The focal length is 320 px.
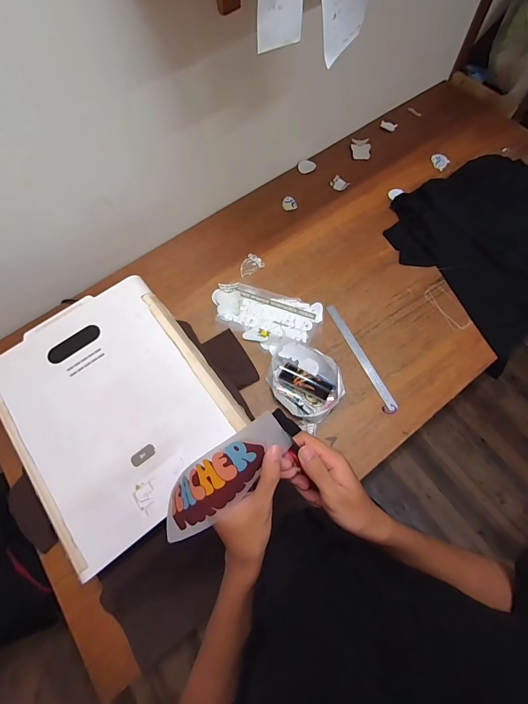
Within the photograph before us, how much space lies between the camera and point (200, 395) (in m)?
0.67

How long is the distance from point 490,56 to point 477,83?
82 millimetres

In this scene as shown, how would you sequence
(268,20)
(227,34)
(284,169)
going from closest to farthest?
(268,20) → (227,34) → (284,169)

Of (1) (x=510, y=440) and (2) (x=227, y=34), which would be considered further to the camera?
(1) (x=510, y=440)

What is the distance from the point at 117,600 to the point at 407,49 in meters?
1.93

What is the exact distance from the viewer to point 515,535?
144.7 centimetres

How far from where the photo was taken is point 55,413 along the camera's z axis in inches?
25.89

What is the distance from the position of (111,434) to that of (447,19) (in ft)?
5.72

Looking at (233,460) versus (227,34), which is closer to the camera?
(233,460)

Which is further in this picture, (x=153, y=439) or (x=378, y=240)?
(x=378, y=240)

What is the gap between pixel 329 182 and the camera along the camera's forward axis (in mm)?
1112

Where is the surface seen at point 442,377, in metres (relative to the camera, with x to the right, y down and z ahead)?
(0.476, 0.069, 0.851)

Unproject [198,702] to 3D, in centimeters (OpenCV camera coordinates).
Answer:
(-6.8, 36.5, 33.4)

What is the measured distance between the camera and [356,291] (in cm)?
94.6

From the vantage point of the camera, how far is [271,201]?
3.571 ft

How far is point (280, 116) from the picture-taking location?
917 mm

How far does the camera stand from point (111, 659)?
0.66m

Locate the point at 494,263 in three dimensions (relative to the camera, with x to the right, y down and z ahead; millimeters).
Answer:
(705, -270, 978)

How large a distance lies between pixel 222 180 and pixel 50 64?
47.6 centimetres

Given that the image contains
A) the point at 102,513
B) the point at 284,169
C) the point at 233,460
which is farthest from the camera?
the point at 284,169

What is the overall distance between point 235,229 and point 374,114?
0.90m

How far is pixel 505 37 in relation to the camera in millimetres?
1144

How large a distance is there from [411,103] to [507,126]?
0.36 metres
